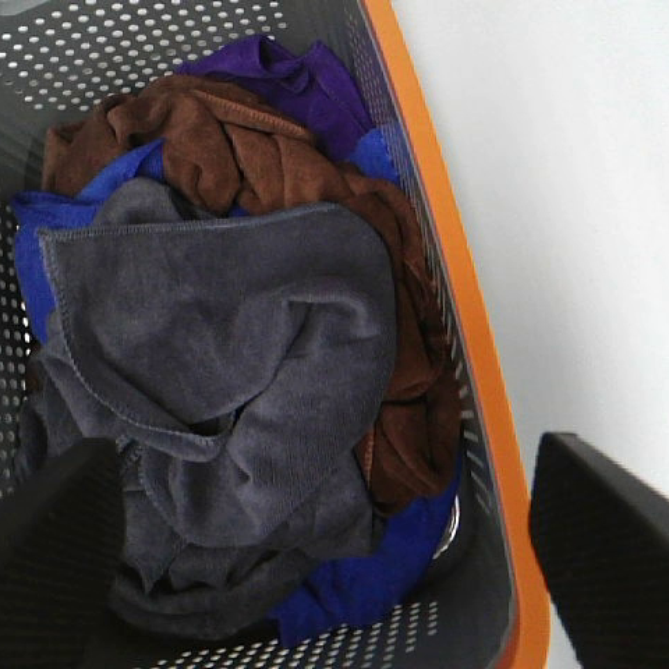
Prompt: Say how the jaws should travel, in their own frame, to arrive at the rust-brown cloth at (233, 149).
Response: left: 5.0 cm / up: 1.3 cm / forward: 31.3 cm

